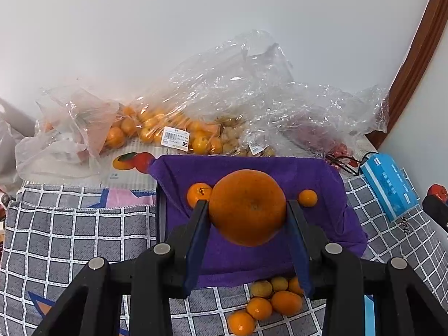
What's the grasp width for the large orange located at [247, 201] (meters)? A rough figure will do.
Roughly 0.04 m.
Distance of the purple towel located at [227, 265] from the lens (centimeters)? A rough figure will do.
28 cm.
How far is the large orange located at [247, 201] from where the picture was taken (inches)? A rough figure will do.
Around 4 in.
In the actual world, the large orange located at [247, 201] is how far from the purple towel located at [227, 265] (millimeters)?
About 227 mm.
